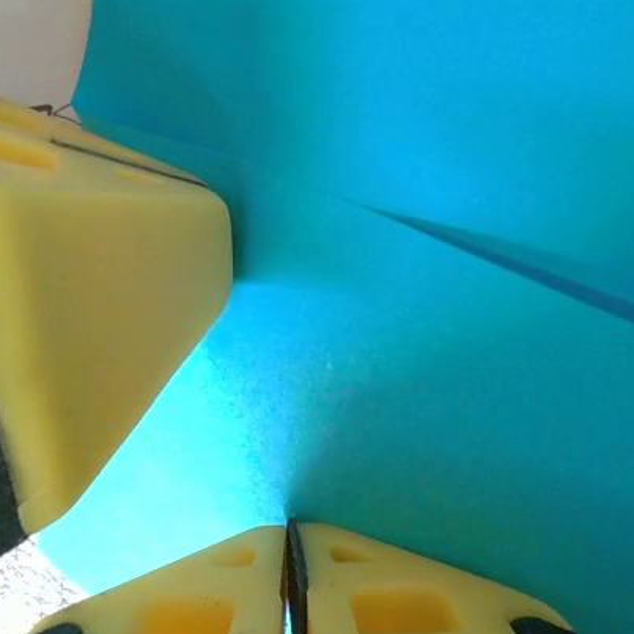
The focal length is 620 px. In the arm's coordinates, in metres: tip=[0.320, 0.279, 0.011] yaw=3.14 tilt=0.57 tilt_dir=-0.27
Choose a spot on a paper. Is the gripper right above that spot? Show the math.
Paper: at (488, 412)
Where the gripper would land: (295, 551)
Gap right in the image ~ 0.026 m
Gap up in the image ~ 0.030 m
Image right, in the arm's axes = (cos(yaw), sin(yaw)) = (cos(3.14), sin(3.14)) = (-1.000, 0.002)
Image up, in the arm's axes = (-sin(yaw), cos(yaw)) = (-0.002, -1.000)
Move = gap right * image right + gap up * image up = 0.026 * (-1.000, 0.002) + 0.030 * (-0.002, -1.000) = (-0.026, -0.030) m
Target = tip + move = (0.320, 0.279) + (-0.026, -0.030) = (0.294, 0.249) m
Distance to move = sqrt((-0.026)**2 + (-0.030)**2) = 0.040 m
Lined up (within 0.02 m)? 0.040 >= 0.02, so no
